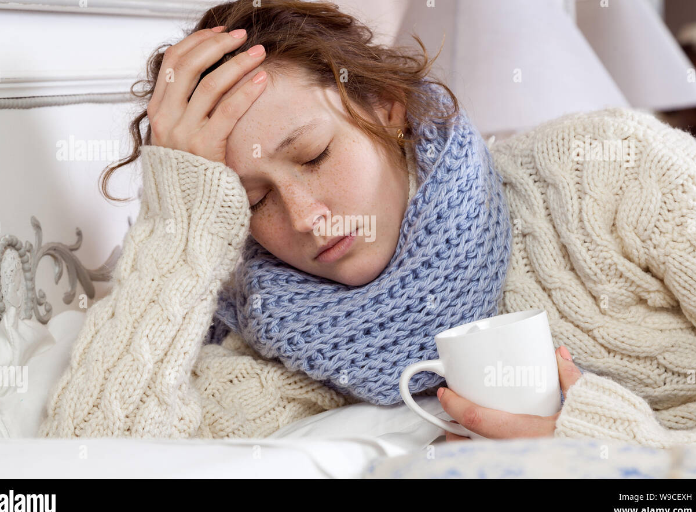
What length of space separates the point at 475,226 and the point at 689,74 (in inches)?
62.1

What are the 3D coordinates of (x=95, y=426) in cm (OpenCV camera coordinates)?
(-28, 19, 75)

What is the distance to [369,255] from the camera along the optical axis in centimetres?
85

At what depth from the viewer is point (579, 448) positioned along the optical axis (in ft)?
1.45

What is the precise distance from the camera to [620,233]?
2.57 ft

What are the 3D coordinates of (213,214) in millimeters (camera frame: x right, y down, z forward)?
(-163, -51, 820)

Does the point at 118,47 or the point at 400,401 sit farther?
the point at 118,47

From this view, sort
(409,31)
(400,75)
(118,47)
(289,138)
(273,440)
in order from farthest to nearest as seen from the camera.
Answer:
(409,31)
(118,47)
(400,75)
(289,138)
(273,440)

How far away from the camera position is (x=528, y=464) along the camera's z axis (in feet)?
1.40

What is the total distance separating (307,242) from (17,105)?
0.44 m

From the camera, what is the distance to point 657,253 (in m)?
0.75

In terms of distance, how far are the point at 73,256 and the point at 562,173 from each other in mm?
703

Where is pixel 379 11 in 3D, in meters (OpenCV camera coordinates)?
(0.09, -0.72, 2.00)

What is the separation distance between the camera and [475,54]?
1.61m

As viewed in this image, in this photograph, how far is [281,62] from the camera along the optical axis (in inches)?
33.9

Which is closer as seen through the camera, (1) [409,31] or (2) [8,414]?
(2) [8,414]

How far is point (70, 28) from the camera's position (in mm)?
1031

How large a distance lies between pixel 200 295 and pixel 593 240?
1.54ft

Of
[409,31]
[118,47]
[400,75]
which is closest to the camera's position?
[400,75]

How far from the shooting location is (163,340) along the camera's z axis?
777 mm

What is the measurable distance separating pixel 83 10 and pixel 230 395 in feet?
2.04

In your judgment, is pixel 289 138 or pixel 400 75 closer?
pixel 289 138

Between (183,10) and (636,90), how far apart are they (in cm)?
160
